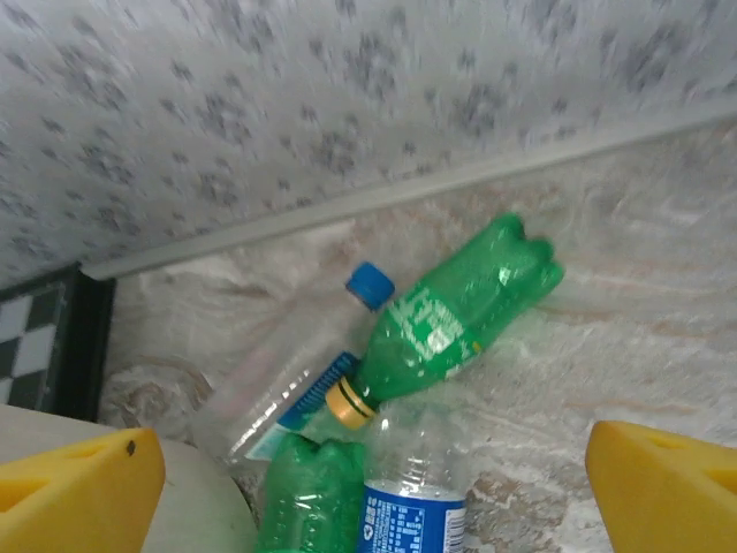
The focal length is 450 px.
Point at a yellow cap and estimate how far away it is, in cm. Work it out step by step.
Location: (347, 406)
Endpoints: (332, 387), (363, 424)
Apparent size = √((363 − 332)² + (424 − 387)²) = 48 px
Actual size ≈ 2.9 cm
Distance from the camera = focal length × actual size / apparent size = 450 × 2.9 / 48 = 27.2 cm
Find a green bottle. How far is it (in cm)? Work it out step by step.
Location: (433, 328)
Endpoints: (334, 413), (541, 239)
Apparent size = √((541 − 334)² + (413 − 239)²) = 270 px
Actual size ≈ 15.9 cm
Distance from the camera = focal length × actual size / apparent size = 450 × 15.9 / 270 = 26.5 cm
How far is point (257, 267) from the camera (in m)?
0.392
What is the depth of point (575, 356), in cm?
27.3
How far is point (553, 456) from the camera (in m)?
0.256
